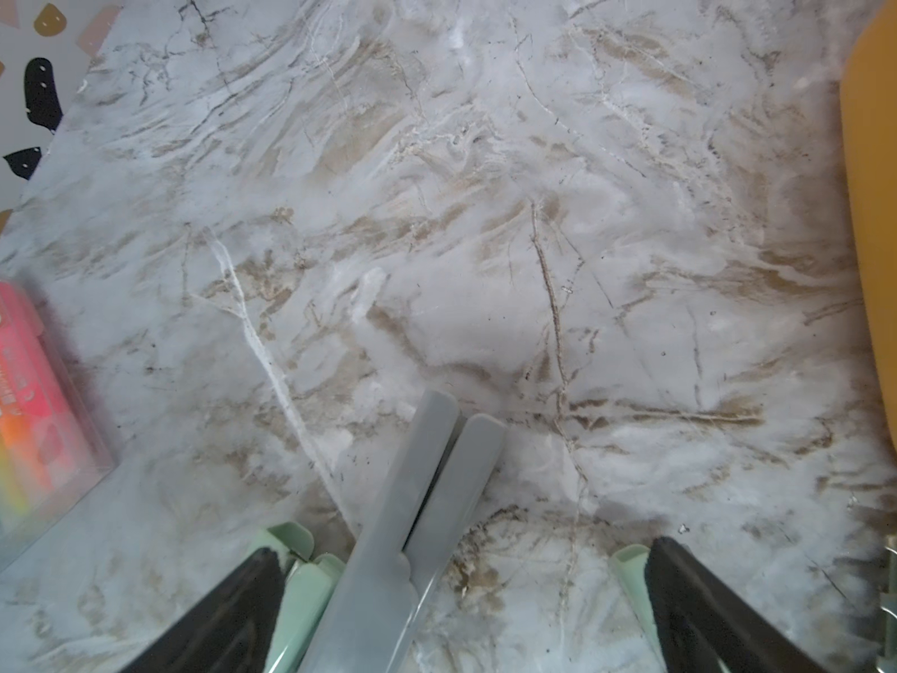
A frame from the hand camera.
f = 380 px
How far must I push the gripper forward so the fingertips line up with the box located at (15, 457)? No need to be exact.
The approach depth from the fingertips to the box located at (15, 457) is about 8 cm.
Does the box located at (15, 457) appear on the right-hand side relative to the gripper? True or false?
false
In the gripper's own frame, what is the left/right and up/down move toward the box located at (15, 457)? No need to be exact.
The alignment correction needed for the box located at (15, 457) in the gripper frame is 21 cm left and 4 cm down.
